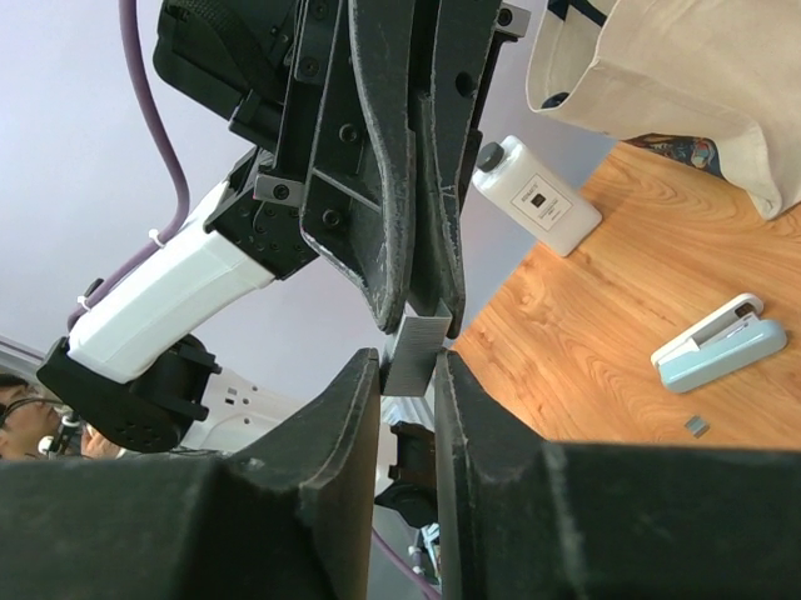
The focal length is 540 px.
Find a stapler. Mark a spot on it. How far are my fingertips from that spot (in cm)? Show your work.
Where the fingertips would meet: pixel (383, 362), depth: about 14.9 cm
Stapler: pixel (732, 338), depth: about 45.1 cm
Forward = object depth - fingertip depth = 45.1 - 14.9 = 30.2 cm
Right of the fingertips: about 28.3 cm
Down from the fingertips: about 1.7 cm
Total distance = sqrt(forward^2 + right^2 + down^2) = sqrt(30.2^2 + 28.3^2 + 1.7^2) = 41.4 cm
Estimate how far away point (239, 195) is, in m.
0.294
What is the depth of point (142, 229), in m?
0.683
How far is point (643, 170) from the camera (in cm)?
67.6
